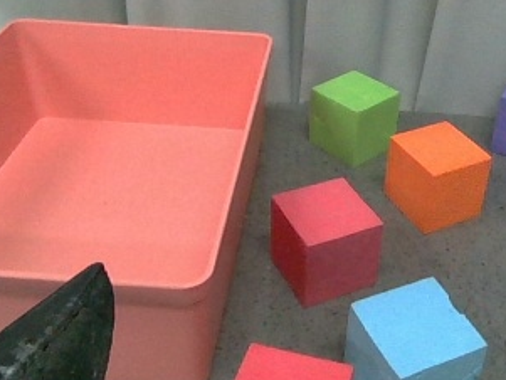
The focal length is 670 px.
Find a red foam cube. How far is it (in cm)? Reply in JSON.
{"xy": [325, 229], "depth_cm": 45.2}
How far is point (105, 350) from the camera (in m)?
0.10
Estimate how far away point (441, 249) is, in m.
0.53
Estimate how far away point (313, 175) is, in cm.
61.2
